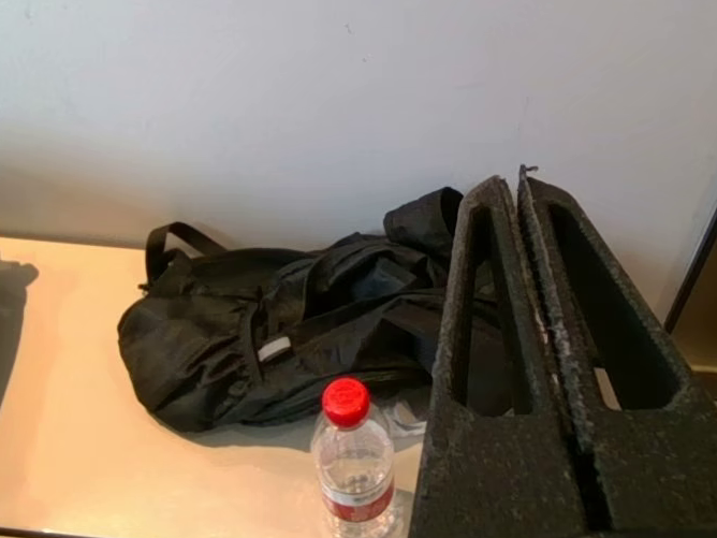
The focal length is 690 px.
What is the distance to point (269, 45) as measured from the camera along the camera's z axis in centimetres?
65.7

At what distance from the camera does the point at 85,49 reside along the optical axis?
700 millimetres

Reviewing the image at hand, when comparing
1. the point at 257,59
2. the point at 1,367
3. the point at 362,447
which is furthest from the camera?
the point at 1,367

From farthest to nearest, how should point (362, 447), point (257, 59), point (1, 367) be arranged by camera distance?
point (1, 367), point (257, 59), point (362, 447)

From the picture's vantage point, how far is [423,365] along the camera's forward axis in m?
0.644

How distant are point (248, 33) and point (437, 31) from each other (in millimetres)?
178

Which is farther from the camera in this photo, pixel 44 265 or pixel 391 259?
pixel 44 265

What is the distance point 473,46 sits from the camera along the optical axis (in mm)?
615

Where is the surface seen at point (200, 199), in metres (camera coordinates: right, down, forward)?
(-0.184, -0.083, 0.840)

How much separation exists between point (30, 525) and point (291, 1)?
1.780 feet

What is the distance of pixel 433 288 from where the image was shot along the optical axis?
667 mm

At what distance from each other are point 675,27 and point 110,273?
0.691 m

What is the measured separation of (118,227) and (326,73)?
385 mm

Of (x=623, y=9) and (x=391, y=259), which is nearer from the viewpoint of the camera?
(x=623, y=9)

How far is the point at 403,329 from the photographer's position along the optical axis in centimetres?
63.0

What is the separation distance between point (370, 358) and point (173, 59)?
34.8 centimetres

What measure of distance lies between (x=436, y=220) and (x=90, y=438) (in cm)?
41.6

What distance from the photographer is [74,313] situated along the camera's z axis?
854 mm

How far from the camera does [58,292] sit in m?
0.877

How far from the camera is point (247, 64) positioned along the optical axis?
67.7cm

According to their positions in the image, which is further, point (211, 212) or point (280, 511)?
point (211, 212)

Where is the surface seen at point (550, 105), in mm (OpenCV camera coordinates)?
(185, -157, 649)

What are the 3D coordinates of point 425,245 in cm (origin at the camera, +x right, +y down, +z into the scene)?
(6.9, -2.4, 69.6)
